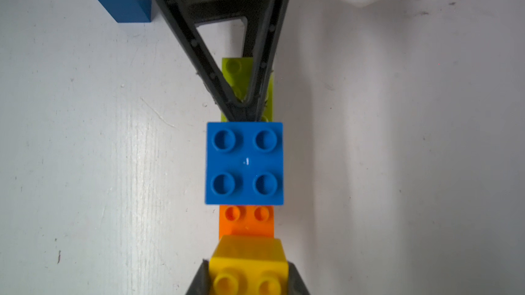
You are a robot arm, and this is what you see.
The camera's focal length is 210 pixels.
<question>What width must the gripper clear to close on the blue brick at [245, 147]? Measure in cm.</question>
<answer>About 3.0 centimetres.</answer>
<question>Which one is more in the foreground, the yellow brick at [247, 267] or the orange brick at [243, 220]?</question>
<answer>The yellow brick.</answer>
